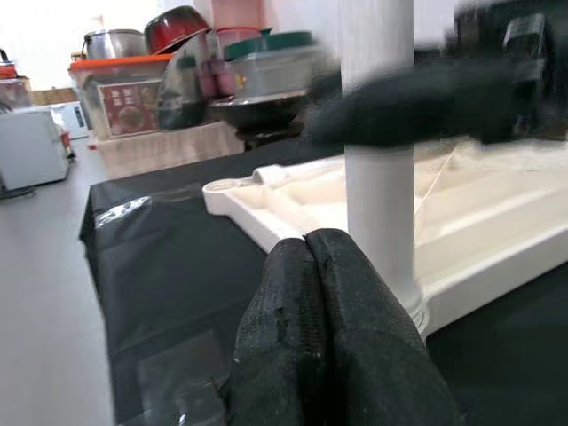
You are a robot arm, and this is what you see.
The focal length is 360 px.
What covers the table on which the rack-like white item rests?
The table is covered with a black, slightly shiny sheet.
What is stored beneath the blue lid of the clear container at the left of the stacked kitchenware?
The lid is orange-red, not blue.
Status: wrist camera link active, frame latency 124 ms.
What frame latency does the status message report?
124 ms
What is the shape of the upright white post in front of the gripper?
The white post is a straight, vertical cylinder.
So how far away from us is the spot at column 376, row 177 in this picture?
Approx. 17.4 cm.
